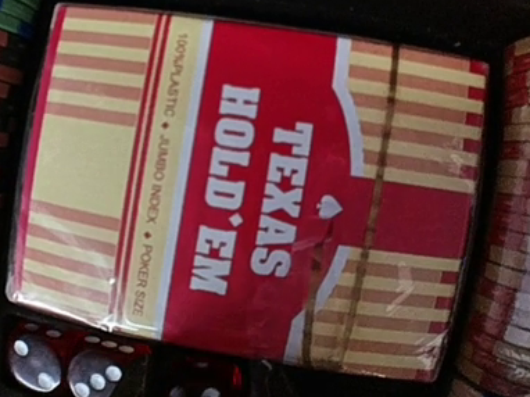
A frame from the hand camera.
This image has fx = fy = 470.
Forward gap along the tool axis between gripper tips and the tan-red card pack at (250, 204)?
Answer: ~0.01 m
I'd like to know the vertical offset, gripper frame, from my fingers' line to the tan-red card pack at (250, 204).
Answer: 0.04 m up
